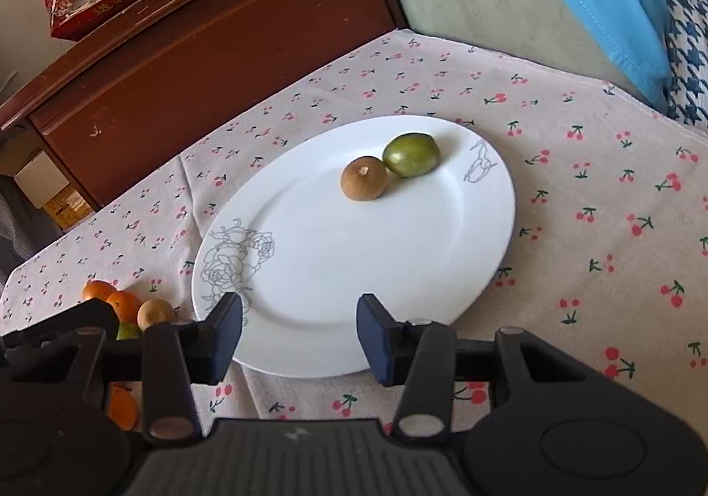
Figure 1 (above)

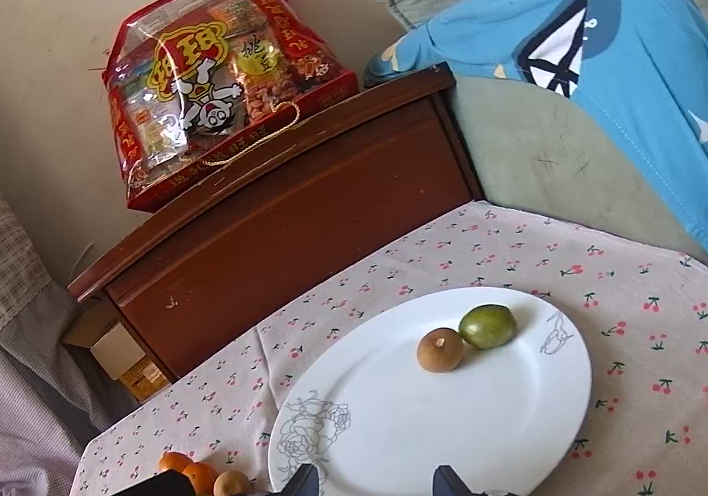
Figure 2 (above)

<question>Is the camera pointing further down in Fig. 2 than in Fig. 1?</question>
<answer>No</answer>
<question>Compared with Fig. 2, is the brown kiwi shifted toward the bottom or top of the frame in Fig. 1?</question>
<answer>Top</answer>
